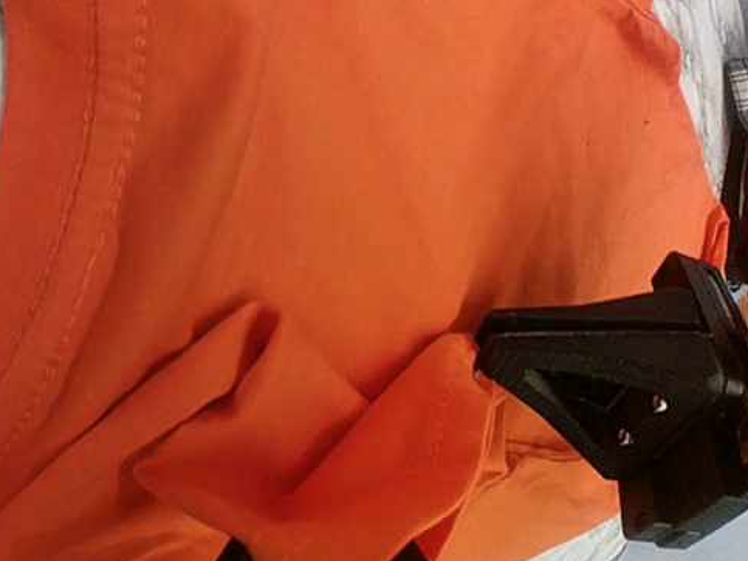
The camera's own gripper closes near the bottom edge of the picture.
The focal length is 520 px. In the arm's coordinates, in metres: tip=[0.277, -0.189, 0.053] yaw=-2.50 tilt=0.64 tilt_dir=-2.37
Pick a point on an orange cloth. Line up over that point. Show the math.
Orange cloth: pixel (312, 130)
Going straight down, the gripper lands at: (266, 497)
Error right in the image ≈ 0.033 m
Error up in the image ≈ 0.074 m
Image right, in the arm's axes = (cos(yaw), sin(yaw)) = (cos(-2.50), sin(-2.50)) = (-0.801, -0.598)
Image up, in the arm's axes = (-sin(yaw), cos(yaw)) = (0.598, -0.801)
Move = error right × image right + error up × image up = 0.033 × (-0.801, -0.598) + 0.074 × (0.598, -0.801) = (0.018, -0.079) m
New position = tip + move = (0.277, -0.189) + (0.018, -0.079) = (0.295, -0.268) m
Distance to move = √(0.018² + (-0.079)²) = 0.081 m
Lined up before the move (within 0.02 m)? 0.081 ≥ 0.02, so no
